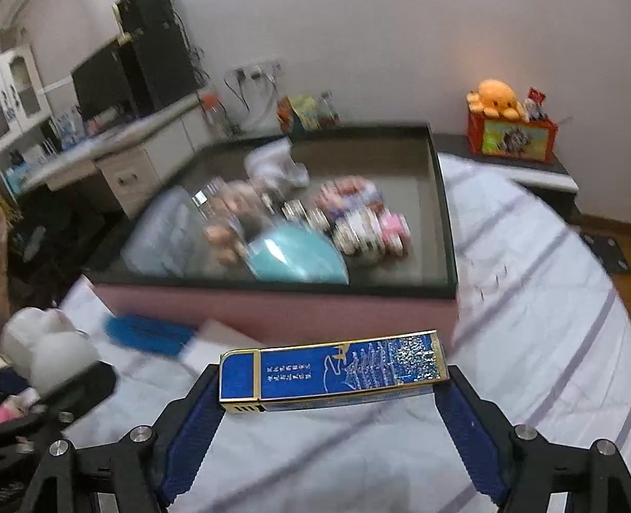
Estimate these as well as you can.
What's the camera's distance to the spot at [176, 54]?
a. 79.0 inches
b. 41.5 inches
b. 41.5 inches
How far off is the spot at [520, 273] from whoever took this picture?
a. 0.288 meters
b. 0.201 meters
b. 0.201 meters
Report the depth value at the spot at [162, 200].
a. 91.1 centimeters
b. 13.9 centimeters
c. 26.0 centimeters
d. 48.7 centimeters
c. 26.0 centimeters
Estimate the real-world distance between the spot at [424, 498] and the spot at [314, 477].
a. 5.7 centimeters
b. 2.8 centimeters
a. 5.7 centimeters
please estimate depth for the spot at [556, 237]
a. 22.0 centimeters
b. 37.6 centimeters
a. 22.0 centimeters
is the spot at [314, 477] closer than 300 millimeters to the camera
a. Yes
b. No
a. Yes
